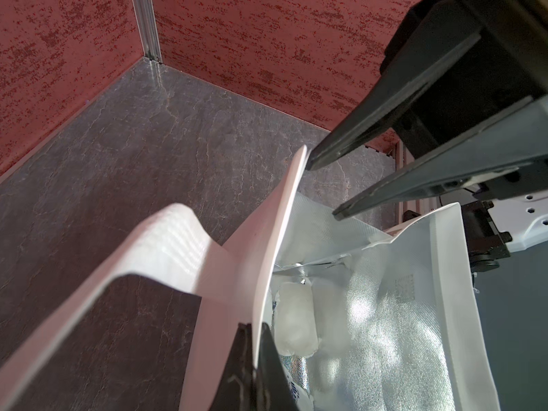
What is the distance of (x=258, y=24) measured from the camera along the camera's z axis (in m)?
0.53

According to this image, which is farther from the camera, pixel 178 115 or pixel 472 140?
pixel 178 115

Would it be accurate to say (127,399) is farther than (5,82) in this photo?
No

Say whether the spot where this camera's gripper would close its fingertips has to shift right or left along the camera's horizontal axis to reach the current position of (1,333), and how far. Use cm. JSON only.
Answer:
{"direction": "left", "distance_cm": 34.7}

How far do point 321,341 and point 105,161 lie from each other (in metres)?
0.48

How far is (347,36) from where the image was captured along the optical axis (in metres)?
0.51

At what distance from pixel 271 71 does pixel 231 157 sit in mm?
266

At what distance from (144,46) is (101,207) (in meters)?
0.48

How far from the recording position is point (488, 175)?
0.10 meters

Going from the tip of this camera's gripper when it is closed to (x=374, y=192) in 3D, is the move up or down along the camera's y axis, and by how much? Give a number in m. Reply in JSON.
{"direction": "up", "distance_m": 0.055}

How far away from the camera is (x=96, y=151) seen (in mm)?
424

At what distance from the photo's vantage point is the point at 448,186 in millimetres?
109

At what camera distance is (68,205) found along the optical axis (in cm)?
36.3

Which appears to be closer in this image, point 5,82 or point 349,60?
point 5,82

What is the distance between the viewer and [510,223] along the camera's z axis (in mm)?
340

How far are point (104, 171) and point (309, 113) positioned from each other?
0.52 metres

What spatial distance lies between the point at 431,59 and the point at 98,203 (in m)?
0.47

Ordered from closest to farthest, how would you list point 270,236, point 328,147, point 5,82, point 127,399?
point 270,236, point 328,147, point 127,399, point 5,82

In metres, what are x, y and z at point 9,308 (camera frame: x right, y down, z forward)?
(-0.363, 0.131, 0.283)

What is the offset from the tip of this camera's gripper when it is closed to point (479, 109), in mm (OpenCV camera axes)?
(101, -91, 18)

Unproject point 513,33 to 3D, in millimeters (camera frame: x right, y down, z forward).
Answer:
(88, -60, 94)

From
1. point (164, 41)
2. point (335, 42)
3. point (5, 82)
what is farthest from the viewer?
point (164, 41)

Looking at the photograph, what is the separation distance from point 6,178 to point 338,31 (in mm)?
686

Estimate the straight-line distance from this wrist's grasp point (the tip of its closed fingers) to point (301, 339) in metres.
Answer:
0.27

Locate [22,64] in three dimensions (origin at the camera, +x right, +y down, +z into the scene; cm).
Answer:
(-43.0, -22.6, 35.4)

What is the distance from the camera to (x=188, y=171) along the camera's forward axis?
0.46 meters

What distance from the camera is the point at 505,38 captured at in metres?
0.10
